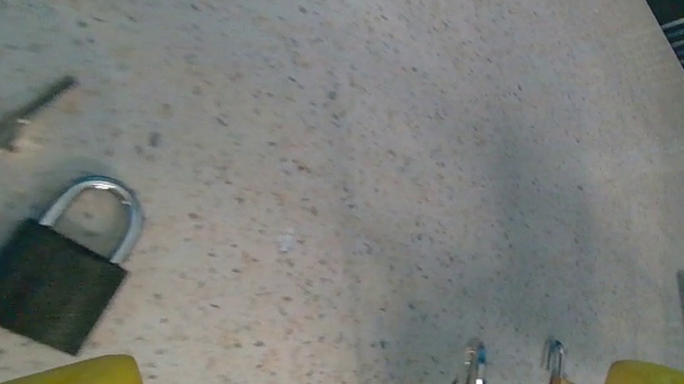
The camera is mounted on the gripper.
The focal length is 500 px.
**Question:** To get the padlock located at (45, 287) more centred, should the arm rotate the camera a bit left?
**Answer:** Yes.

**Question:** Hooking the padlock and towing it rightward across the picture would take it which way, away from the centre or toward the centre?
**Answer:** Toward the centre.

